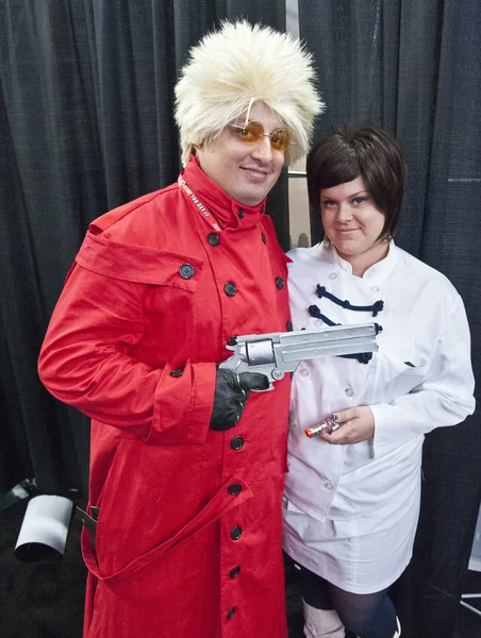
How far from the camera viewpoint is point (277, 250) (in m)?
1.15

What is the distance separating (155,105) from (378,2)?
2.44 ft

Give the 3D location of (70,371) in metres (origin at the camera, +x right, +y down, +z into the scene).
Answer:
(-0.33, 0.10, 0.84)

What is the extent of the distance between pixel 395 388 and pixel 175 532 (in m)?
0.62

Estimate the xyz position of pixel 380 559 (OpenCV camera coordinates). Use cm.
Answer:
(35, 61, 110)

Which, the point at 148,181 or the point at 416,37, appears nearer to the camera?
the point at 416,37

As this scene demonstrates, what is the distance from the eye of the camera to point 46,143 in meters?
1.69

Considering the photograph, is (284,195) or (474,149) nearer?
(474,149)

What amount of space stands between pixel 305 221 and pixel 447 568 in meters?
1.26

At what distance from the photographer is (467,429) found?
53.7 inches

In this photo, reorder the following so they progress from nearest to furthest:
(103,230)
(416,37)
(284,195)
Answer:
1. (103,230)
2. (416,37)
3. (284,195)

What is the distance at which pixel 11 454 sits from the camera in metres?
2.21

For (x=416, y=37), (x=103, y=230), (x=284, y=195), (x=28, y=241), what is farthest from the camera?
(x=28, y=241)

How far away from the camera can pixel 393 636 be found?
1241mm

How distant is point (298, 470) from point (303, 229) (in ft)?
2.76

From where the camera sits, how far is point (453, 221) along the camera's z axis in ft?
4.08

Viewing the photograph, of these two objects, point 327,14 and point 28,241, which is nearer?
point 327,14

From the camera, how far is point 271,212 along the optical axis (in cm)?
146

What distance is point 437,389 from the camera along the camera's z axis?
1043 millimetres

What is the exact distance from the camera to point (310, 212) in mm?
1416

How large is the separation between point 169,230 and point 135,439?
461 mm

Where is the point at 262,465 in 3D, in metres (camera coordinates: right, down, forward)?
(0.05, 0.34, 1.02)

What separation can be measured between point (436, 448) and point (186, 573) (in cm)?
86
